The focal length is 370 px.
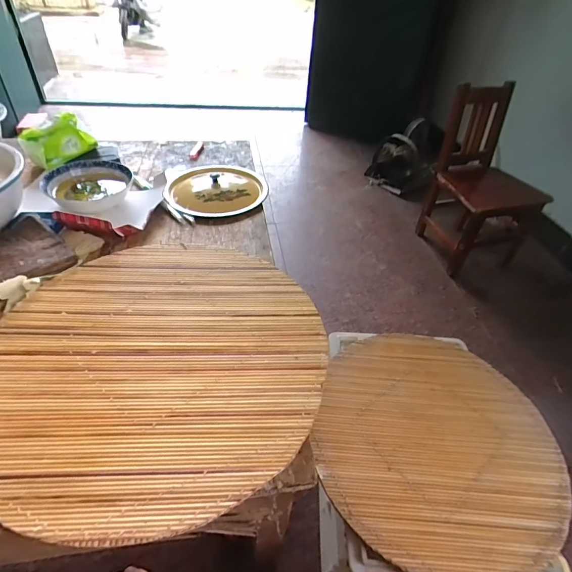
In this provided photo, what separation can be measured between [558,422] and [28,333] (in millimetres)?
1223

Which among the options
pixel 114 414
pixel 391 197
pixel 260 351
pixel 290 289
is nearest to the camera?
pixel 114 414

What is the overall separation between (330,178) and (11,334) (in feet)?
5.34

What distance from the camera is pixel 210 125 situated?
2379 mm

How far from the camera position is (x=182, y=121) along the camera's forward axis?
2443 mm

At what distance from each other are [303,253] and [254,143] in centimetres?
105.1

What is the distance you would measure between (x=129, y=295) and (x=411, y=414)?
0.54 meters

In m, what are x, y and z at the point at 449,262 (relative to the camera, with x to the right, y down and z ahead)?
(0.571, -0.082, 1.280)

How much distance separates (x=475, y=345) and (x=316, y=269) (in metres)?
0.58

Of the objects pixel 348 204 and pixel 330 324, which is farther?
pixel 348 204

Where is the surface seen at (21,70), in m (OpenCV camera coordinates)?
(-1.569, -1.281, 2.184)

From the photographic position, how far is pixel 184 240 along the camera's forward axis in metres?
0.70

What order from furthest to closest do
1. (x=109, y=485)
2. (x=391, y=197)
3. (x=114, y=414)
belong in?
(x=391, y=197) → (x=114, y=414) → (x=109, y=485)

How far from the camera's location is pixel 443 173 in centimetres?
125.7

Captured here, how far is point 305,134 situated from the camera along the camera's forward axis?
2.15 m

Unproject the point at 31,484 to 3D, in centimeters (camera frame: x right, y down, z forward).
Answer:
(-25.9, 20.2, 37.4)

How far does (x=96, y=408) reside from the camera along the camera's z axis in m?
0.44

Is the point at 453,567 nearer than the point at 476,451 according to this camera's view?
Yes

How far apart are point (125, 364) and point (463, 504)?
0.55m

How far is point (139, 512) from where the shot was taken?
1.182 ft

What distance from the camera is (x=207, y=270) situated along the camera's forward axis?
0.63 m

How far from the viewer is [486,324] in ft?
3.75
